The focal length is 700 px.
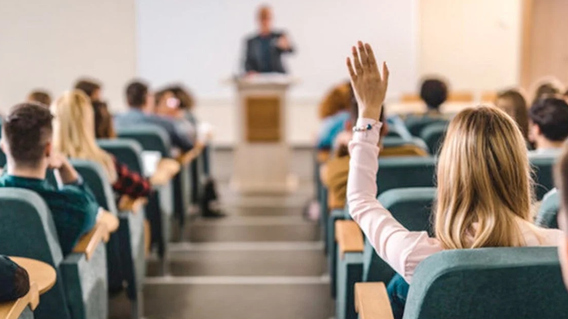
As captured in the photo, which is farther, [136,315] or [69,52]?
[69,52]

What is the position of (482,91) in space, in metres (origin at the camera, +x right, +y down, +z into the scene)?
(2.35, -0.80, 8.25)

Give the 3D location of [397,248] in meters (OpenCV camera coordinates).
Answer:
(0.25, 0.20, 1.55)

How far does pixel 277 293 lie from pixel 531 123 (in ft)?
4.92

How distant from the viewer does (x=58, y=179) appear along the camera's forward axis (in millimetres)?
2394

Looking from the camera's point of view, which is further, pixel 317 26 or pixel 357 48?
pixel 317 26

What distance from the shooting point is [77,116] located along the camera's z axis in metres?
2.87

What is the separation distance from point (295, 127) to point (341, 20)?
1408mm

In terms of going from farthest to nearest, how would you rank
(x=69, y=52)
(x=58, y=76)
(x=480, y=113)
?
1. (x=58, y=76)
2. (x=69, y=52)
3. (x=480, y=113)

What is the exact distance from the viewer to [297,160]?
308 inches

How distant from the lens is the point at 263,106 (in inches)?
234

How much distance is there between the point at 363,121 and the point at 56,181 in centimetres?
140

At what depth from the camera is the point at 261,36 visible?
6.38m

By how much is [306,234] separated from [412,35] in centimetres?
417

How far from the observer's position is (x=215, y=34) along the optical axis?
824 cm

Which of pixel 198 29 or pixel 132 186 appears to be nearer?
pixel 132 186

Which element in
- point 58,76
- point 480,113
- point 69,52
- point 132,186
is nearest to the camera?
point 480,113

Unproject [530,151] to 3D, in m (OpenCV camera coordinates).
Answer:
(1.05, -0.03, 2.98)

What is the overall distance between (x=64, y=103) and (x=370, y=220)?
5.45 feet

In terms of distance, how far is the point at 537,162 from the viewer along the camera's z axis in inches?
94.0

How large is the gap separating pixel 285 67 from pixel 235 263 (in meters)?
3.26

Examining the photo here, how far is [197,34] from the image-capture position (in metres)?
8.26

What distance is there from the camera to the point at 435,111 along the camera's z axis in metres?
4.57
